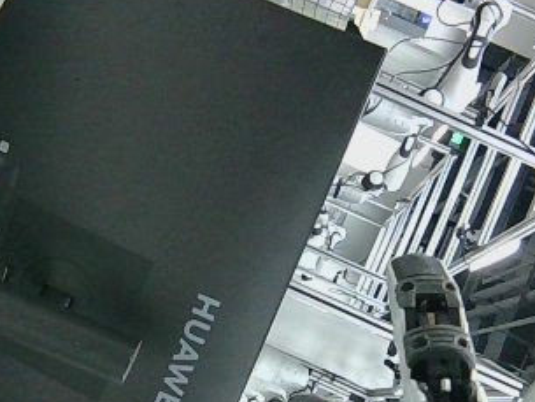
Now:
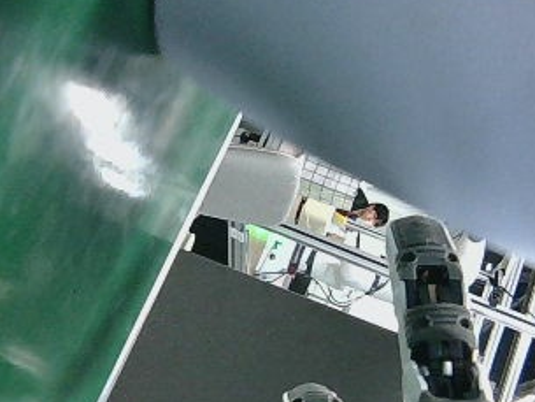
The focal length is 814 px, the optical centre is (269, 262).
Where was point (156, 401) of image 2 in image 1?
[119, 100]
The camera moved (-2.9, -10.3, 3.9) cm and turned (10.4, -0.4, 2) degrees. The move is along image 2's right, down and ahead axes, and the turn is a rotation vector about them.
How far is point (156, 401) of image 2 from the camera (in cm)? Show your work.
Match in image 1: (119, 100)
Lens distortion: small
With the camera's turn undone = (119, 100) rotated by (-10.4, 0.4, -2) degrees = (125, 255)
Disparity in y = 255 − 401 = -146 px
Pixels from centre = 255 − 262 = -7 px
Depth = (focal length × move down − pixels from centre × move ahead) / disparity = (814 × (-10.3) − (-7) × 3.9) / (-146) = (-8384.2 − (-27.3)) / (-146) = -8356.9 / (-146) = 57.2 cm
